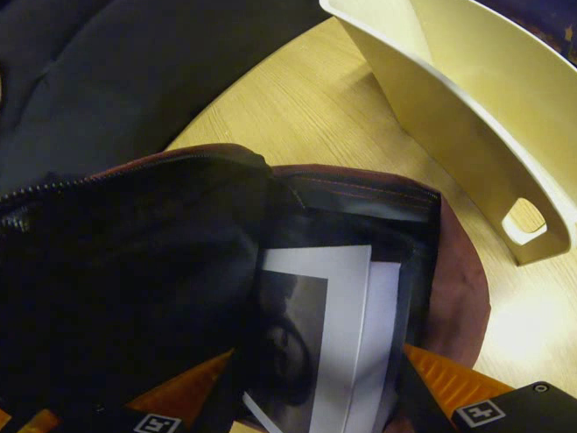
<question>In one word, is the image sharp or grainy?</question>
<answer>Grainy</answer>
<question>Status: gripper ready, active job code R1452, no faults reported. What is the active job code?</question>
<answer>The active job code is R1452.</answer>
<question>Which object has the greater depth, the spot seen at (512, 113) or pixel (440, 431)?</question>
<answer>The spot seen at (512, 113).</answer>
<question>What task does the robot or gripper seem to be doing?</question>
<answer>handling papers in a bag</answer>
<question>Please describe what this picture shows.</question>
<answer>An open dark bag with reddish-brown edges lies on a light wooden table with white-edged papers or booklets inside it, next to a cream-coloured holder with a hole in its side, while orange and black gripper fingers reach in from the bottom.</answer>
